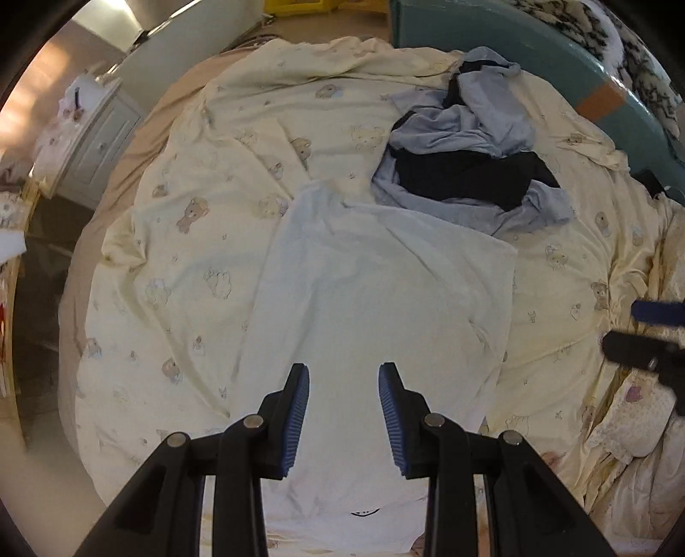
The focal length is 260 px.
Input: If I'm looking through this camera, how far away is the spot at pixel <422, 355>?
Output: That's 344 mm.
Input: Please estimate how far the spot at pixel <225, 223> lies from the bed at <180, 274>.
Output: Just about 114 mm.
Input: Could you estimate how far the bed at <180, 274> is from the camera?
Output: It's about 373 mm away.
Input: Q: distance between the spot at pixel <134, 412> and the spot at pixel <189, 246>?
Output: ~358 mm
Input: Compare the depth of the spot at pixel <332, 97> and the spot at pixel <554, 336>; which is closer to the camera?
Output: That would be the spot at pixel <554, 336>.
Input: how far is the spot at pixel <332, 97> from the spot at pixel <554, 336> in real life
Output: Straight line: 558 mm.
